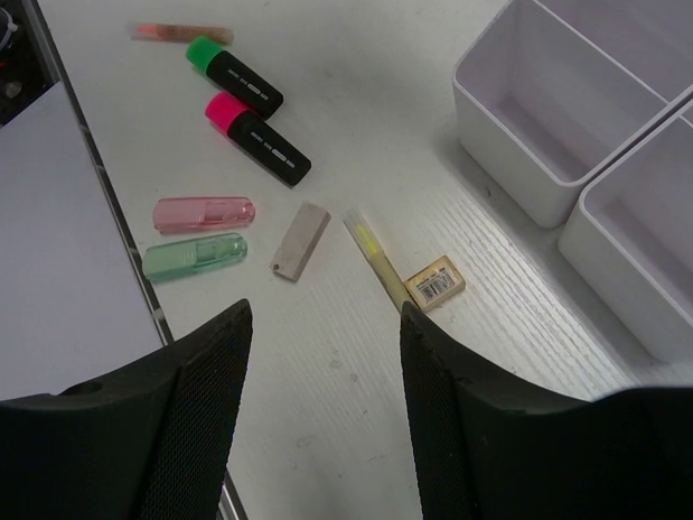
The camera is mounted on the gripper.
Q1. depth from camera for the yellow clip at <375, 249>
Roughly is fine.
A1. The depth is 29 cm.

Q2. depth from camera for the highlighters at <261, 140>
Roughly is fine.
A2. The depth is 33 cm.

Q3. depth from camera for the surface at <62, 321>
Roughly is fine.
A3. The depth is 36 cm.

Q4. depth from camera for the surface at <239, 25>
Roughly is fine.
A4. The depth is 39 cm.

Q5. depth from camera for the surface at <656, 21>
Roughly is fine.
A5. The depth is 22 cm.

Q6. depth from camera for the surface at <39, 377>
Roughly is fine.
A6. The depth is 35 cm.

